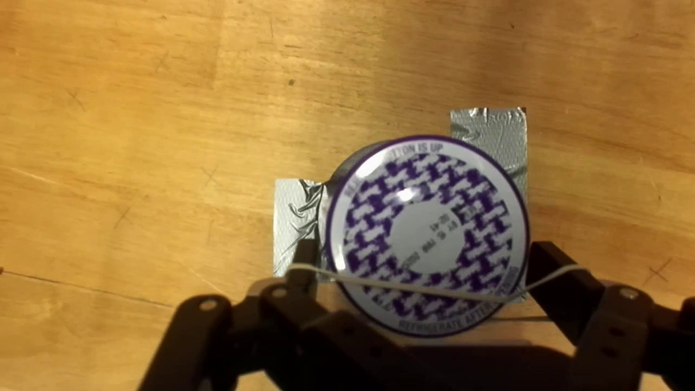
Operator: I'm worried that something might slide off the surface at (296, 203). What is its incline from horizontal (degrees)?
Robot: 1
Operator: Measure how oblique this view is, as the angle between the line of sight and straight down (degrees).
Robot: 3
